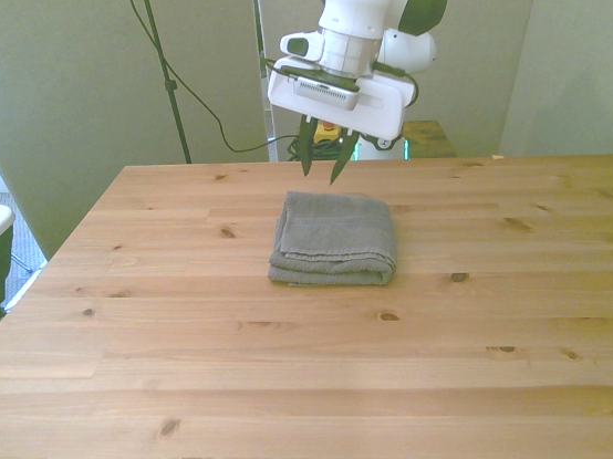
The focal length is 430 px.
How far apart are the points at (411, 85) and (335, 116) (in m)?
0.11
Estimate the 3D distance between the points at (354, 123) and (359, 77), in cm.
6.2
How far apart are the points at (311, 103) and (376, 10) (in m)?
0.15
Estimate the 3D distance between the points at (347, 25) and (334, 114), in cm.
12.3
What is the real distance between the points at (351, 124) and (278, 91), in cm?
11.9
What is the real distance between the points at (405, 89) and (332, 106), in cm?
10.3
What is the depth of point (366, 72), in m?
0.58
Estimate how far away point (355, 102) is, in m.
0.59
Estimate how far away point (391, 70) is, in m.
0.57
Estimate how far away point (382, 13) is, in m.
0.54
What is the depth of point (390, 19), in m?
0.61
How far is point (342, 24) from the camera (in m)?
0.54
